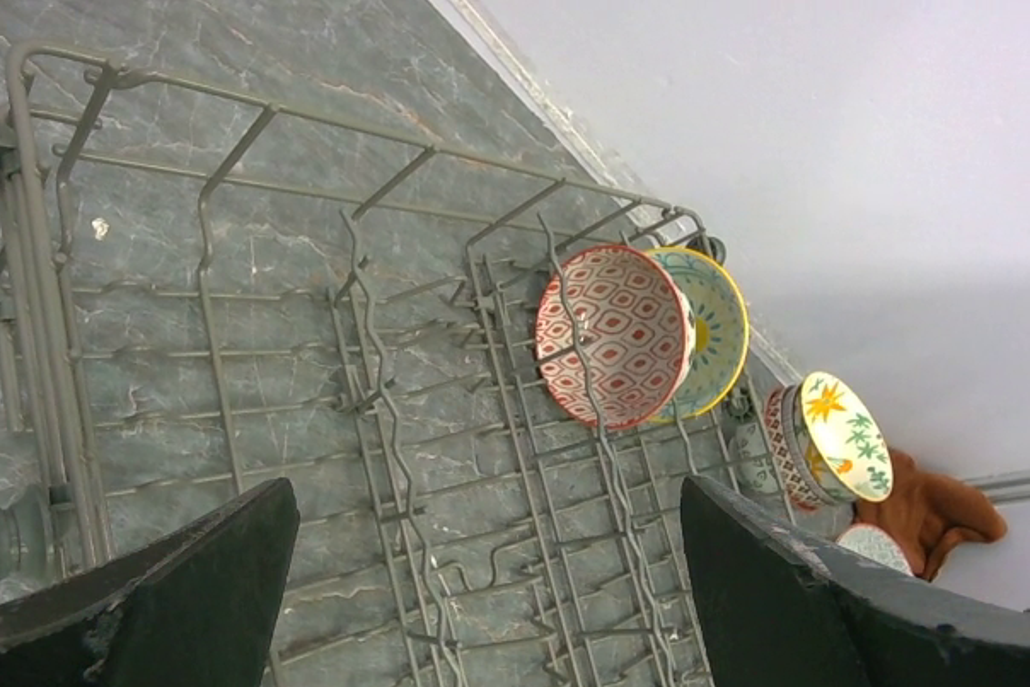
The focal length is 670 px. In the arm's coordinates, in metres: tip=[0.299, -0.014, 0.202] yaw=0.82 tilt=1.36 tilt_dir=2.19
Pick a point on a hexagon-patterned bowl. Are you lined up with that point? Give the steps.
Hexagon-patterned bowl: pixel (626, 302)
Going straight down, the gripper lands at: (185, 585)
Offset right in the image ≈ 0.220 m
Offset up in the image ≈ 0.189 m
Image right, in the arm's axes = (cos(yaw), sin(yaw)) = (cos(0.82), sin(0.82)) = (0.682, 0.731)
Image up, in the arm's axes = (-sin(yaw), cos(yaw)) = (-0.731, 0.682)
Move = offset right · image right + offset up · image up = 0.220 · (0.682, 0.731) + 0.189 · (-0.731, 0.682) = (0.012, 0.290) m
New position = tip + move = (0.299, -0.014) + (0.012, 0.290) = (0.311, 0.276) m
Distance to move = √(0.012² + 0.290²) = 0.290 m
Lined up (within 0.02 m)? 0.290 ≥ 0.02, so no
